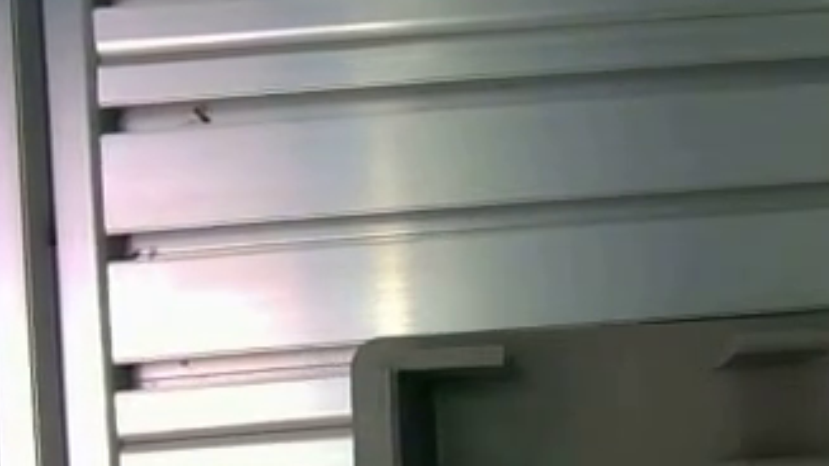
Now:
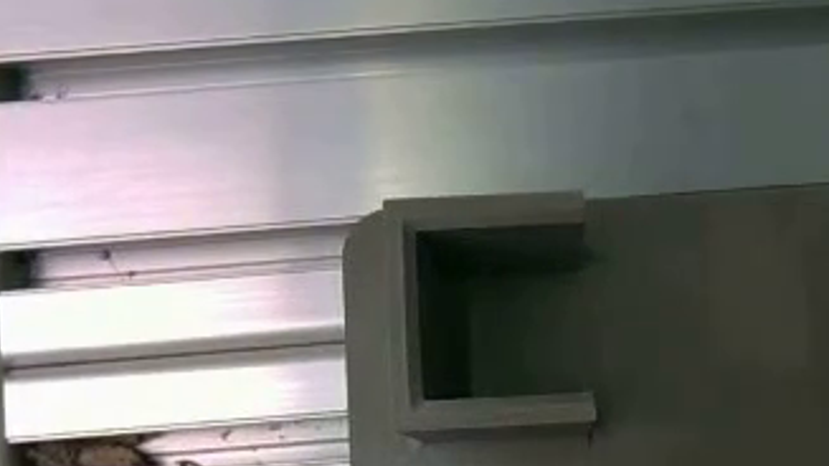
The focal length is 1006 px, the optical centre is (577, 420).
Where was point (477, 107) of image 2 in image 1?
[440, 265]
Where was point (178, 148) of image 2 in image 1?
[236, 293]
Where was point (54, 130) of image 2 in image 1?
[150, 281]
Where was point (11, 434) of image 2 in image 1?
out of view
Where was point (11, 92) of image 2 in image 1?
[120, 252]
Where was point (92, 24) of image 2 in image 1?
[175, 207]
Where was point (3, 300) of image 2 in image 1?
[119, 398]
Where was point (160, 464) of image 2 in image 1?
out of view
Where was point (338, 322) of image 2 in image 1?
[344, 413]
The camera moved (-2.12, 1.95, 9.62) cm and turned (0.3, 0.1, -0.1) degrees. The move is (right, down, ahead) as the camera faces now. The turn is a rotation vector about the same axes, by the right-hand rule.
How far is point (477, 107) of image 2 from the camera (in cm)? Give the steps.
In image 1: (440, 265)
Lens distortion: small
Without the rotation = (440, 265) rotated by (-0.3, -0.1, 0.1) degrees = (439, 270)
Shift in y = 270 - 107 = 163 px
Pixels from centre = 270 - 420 = -150 px
Depth = (focal length × move down - pixels from centre × move ahead) / shift = (1006 × 1.95 - (-150) × 9.62) / 163 = (1961.7 - (-1443)) / 163 = 3404.7 / 163 = 20.9 cm
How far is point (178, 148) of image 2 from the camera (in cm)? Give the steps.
In image 1: (236, 293)
Lens distortion: small
Without the rotation = (236, 293) rotated by (-0.3, -0.1, 0.1) degrees = (234, 298)
Shift in y = 298 - 148 = 150 px
Pixels from centre = 298 - 420 = -122 px
Depth = (focal length × move down - pixels from centre × move ahead) / shift = (1006 × 1.95 - (-122) × 9.62) / 150 = (1961.7 - (-1173.64)) / 150 = 3135.34 / 150 = 20.9 cm
